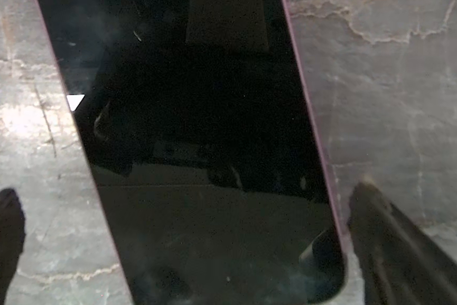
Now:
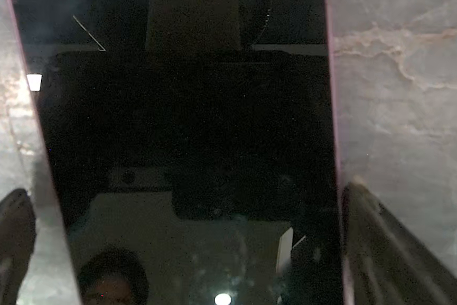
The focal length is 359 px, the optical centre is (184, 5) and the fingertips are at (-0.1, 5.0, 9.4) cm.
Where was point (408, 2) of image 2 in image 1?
out of view
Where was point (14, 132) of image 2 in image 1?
[38, 92]
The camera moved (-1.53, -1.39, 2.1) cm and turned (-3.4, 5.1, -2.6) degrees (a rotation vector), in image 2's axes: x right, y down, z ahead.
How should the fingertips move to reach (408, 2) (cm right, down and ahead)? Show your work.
In image 1: out of view, so can't triangulate
Estimated depth: about 9.0 cm
Right of the camera = (x - centre x) * depth / focal length = (408 - 184) * 9.0 / 359 = 5.6 cm
Down from the camera = (y - centre y) * depth / focal length = (2 - 5) * 9.0 / 359 = -0.1 cm
From the fingertips = (right, down, depth) - fingertips = (5.6, -0.1, 9.0) - (-0.1, 5.0, 9.4) = (5.7, -5.1, -0.4) cm
Would closing now pinch that exact spot? no
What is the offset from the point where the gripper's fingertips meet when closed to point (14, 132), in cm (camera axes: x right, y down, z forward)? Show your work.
In image 1: (38, 92)
Lens distortion: small
Corrected for the turn = (38, 92) rotated by (3.4, -5.1, 2.6) degrees = (-2, 65)
Shift in y = 65 - 132 = -67 px
Pixels from centre = 65 - 5 = 60 px
Depth = (focal length * move down - pixels from centre * move ahead) / shift = (359 * (-1.39) - 60 * 2.1) / (-67) = (-499.01 - 126) / (-67) = -625.01 / (-67) = 9.3 cm
Right of the camera: about -4.5 cm
Down from the camera: about 3.1 cm
From the fingertips = (right, down, depth) - fingertips = (-4.5, 3.1, 9.3) - (-0.1, 5.0, 9.4) = (-4.4, -1.9, -0.1) cm
Would closing now pinch that exact spot? maybe
